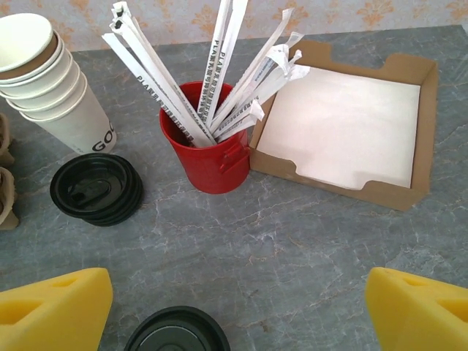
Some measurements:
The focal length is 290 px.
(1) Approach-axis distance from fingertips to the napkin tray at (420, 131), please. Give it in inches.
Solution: 11.6in.
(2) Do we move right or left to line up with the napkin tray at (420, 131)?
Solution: Right.
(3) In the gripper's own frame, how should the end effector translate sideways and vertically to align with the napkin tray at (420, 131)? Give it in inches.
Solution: 9.6in to the right and 1.7in down.
